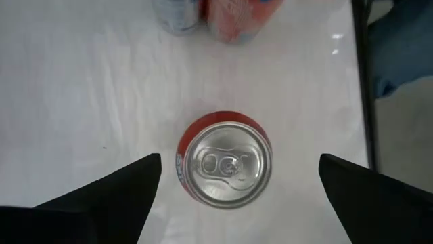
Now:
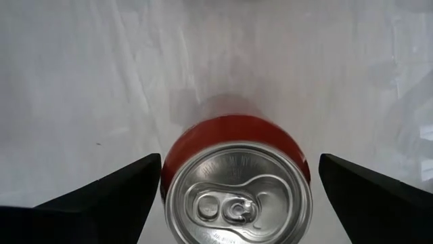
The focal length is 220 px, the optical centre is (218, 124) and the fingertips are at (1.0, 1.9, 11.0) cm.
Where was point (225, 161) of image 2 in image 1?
[221, 134]
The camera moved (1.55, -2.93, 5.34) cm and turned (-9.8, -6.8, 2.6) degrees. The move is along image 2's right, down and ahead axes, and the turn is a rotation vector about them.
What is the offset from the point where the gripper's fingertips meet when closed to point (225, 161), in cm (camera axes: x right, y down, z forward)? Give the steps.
Same point in image 1: (221, 134)
Lens distortion: small
Without the rotation = (221, 134) rotated by (9.8, 6.8, -2.6) degrees = (247, 95)
Shift in y = 95 − 161 = -66 px
Pixels from centre = 95 − 124 = -29 px
Depth = (focal length × move down − pixels from centre × move ahead) / shift = (220 × (-2.93) − (-29) × 5.34) / (-66) = (-644.6 − (-154.86)) / (-66) = -489.74 / (-66) = 7.4 cm
Right of the camera = (x − centre x) × depth / focal length = (225 − 218) × 7.4 / 220 = 0.2 cm
Down from the camera = (y − centre y) × depth / focal length = (161 − 124) × 7.4 / 220 = 1.2 cm
Offset = (right, down, depth) − fingertips = (0.2, 1.2, 7.4) − (1.0, 1.9, 11.0) = (-0.8, -0.7, -3.6) cm
Between the fingers? no
